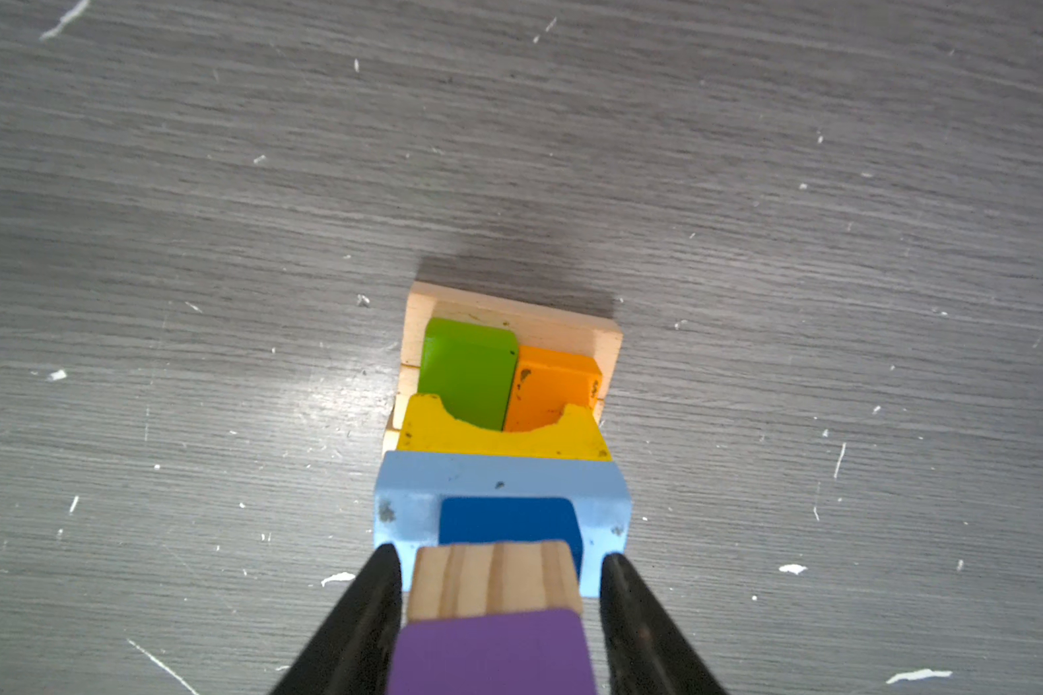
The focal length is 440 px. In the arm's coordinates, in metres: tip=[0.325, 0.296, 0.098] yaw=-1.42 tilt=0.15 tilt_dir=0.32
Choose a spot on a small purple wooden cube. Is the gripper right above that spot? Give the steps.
Small purple wooden cube: pixel (509, 661)
Going straight down, the gripper lands at: (502, 431)
Gap right in the picture: about 0.003 m
Gap up in the picture: about 0.012 m (as if seen from straight overhead; perspective puts the point's pixel below the landing spot)
Picture right, in the arm's axes = (cos(yaw), sin(yaw)) = (cos(-1.42), sin(-1.42)) = (0.150, -0.989)
Picture up, in the arm's axes = (-sin(yaw), cos(yaw)) = (0.989, 0.150)
Move = gap right * picture right + gap up * picture up = 0.003 * (0.150, -0.989) + 0.012 * (0.989, 0.150) = (0.012, -0.001) m
Goal = tip + move = (0.325, 0.296) + (0.012, -0.001) = (0.337, 0.295) m
Length of the move = sqrt(0.012^2 + (-0.001)^2) = 0.012 m
Lined up (within 0.02 m)? 0.012 < 0.02, so yes
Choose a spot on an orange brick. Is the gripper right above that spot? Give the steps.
Orange brick: pixel (558, 378)
Going straight down, the gripper lands at: (502, 431)
Gap right in the picture: about 0.019 m
Gap up in the picture: about 0.016 m
Picture right, in the arm's axes = (cos(yaw), sin(yaw)) = (cos(-1.42), sin(-1.42)) = (0.150, -0.989)
Picture up, in the arm's axes = (-sin(yaw), cos(yaw)) = (0.989, 0.150)
Move = gap right * picture right + gap up * picture up = 0.019 * (0.150, -0.989) + 0.016 * (0.989, 0.150) = (0.019, -0.016) m
Goal = tip + move = (0.325, 0.296) + (0.019, -0.016) = (0.344, 0.280) m
Length of the move = sqrt(0.019^2 + (-0.016)^2) = 0.025 m
Lined up (within 0.02 m)? 0.025 >= 0.02, so no
